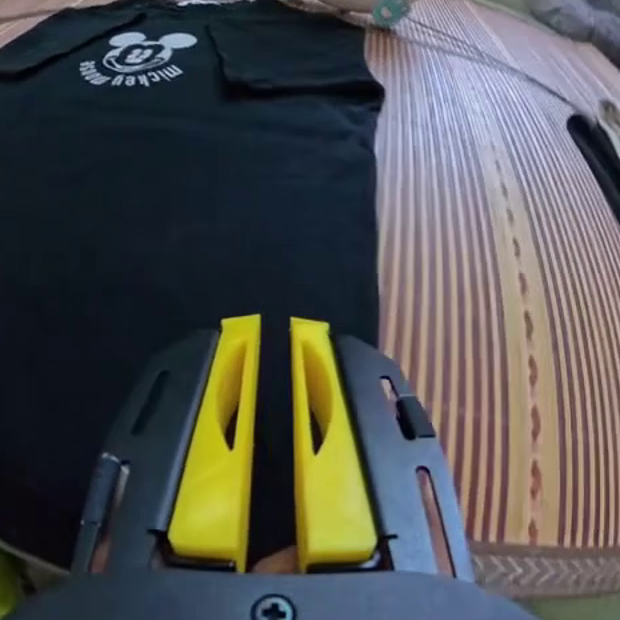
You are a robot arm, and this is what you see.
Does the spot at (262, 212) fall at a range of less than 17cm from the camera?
No

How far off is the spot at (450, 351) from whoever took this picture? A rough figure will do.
36cm

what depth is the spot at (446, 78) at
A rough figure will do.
69cm

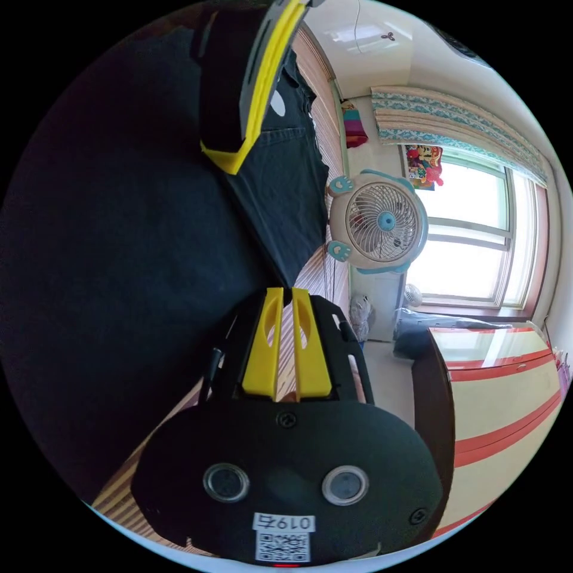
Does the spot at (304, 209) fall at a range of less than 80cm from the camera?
Yes

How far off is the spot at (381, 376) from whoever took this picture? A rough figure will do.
191cm

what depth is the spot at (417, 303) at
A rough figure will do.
205cm

